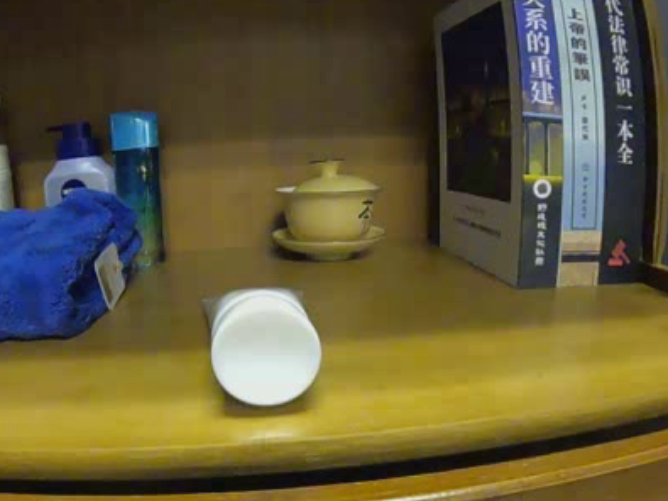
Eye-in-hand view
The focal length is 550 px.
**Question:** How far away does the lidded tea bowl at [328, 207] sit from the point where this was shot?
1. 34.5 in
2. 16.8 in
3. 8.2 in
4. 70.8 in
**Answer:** 2. 16.8 in

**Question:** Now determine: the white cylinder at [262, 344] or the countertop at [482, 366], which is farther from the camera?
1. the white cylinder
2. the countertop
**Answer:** 2. the countertop

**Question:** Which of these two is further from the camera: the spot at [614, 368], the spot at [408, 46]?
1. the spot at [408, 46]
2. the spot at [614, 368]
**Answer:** 1. the spot at [408, 46]

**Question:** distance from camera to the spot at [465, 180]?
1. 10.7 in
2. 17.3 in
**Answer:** 2. 17.3 in

